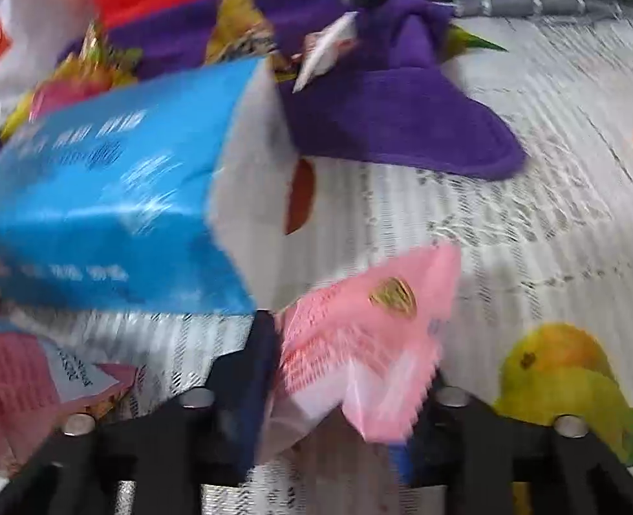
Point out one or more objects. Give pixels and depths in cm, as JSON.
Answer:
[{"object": "purple towel", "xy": [401, 110], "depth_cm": 15.8}, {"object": "pink snack packet", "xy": [368, 337], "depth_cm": 8.6}, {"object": "blue tissue pack", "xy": [110, 201], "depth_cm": 10.8}, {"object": "fruit-print tablecloth", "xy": [608, 233], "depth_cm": 12.7}, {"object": "small white-and-red wrapper", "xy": [326, 49], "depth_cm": 14.0}]

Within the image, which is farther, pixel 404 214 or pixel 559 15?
pixel 559 15

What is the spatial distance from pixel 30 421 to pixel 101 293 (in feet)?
0.202

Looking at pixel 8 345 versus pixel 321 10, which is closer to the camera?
pixel 8 345

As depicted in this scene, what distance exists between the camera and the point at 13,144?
0.509 feet

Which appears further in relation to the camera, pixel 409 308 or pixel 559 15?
pixel 559 15

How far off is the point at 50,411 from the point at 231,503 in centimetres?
6.8

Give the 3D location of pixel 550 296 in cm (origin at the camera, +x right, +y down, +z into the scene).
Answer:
(8.0, 1.5, 12.0)

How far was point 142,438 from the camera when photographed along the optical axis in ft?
0.233

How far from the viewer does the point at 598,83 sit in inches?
7.12

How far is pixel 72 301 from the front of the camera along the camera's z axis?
0.155m

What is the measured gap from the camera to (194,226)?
105mm

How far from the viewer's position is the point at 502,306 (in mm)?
124

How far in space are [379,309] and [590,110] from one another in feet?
0.589

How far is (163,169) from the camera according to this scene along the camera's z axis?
4.32 inches

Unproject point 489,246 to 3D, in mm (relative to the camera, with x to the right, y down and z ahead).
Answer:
(64, -3, 138)

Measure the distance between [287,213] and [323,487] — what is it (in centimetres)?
10.8

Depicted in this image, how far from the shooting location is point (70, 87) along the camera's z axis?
206 millimetres
